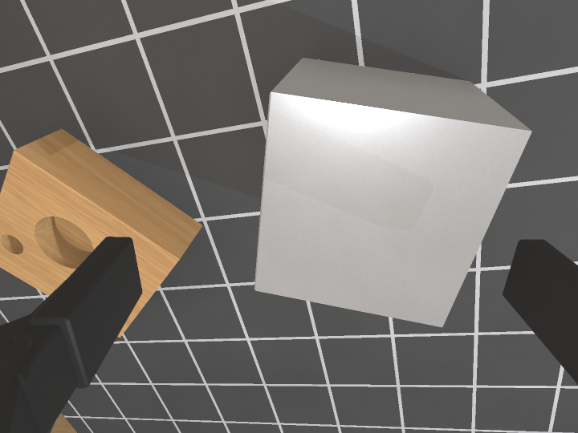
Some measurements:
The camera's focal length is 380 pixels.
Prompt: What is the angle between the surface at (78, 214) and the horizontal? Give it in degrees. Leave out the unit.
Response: 0

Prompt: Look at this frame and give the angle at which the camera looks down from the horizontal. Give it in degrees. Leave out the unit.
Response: 58

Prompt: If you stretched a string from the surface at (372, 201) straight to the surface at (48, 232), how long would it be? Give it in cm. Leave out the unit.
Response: 17.5

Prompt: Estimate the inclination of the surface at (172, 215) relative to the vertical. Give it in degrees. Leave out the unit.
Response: 0

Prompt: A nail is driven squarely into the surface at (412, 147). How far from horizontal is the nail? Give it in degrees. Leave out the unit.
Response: 90

